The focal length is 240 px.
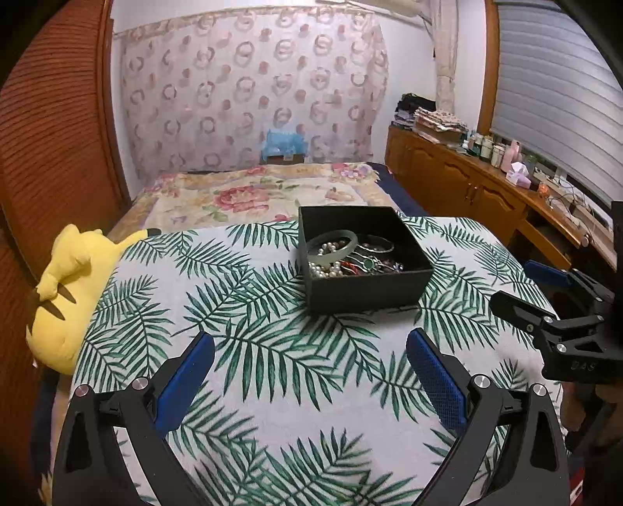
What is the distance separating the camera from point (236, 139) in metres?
1.755

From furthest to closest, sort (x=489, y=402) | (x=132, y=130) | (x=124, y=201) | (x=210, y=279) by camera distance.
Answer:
(x=132, y=130)
(x=124, y=201)
(x=210, y=279)
(x=489, y=402)

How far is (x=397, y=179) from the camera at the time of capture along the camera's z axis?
2014 millimetres

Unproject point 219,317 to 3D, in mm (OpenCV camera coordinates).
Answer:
(-97, 55, 237)

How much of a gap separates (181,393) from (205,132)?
2118 millimetres

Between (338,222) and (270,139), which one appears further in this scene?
(270,139)

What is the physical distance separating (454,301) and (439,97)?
212.6 cm

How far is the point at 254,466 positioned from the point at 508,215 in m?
1.434

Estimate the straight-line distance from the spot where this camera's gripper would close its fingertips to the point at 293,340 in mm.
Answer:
101

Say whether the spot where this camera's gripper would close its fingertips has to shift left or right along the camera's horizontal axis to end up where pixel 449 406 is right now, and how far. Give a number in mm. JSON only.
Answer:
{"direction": "right", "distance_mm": 50}

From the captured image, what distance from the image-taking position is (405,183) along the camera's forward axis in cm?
190.5

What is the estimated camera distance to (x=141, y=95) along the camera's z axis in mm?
1228

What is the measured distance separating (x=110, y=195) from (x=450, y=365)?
136.5 cm

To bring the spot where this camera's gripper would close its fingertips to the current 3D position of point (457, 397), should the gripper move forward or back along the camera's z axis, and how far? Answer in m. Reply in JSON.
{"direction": "back", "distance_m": 0.068}

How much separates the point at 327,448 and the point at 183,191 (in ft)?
4.260

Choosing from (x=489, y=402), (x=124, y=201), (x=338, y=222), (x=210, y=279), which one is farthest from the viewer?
(x=124, y=201)

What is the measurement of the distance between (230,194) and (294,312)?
1.008 metres

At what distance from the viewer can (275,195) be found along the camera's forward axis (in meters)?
1.089

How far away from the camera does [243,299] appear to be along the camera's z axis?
0.844ft

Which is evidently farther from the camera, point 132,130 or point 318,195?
point 132,130

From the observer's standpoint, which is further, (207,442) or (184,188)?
(184,188)

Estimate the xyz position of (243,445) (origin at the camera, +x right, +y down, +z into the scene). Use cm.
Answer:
(-5.3, 14.3, 14.4)

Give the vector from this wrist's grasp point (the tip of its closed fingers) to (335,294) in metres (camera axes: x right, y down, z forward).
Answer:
(0.023, -0.007, 0.092)

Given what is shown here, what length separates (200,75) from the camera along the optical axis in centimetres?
130.2

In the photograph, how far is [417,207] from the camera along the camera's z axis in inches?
43.25

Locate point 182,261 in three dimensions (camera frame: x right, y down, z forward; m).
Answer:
(-0.178, -0.005, 0.297)

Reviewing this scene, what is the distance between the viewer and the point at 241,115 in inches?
64.41
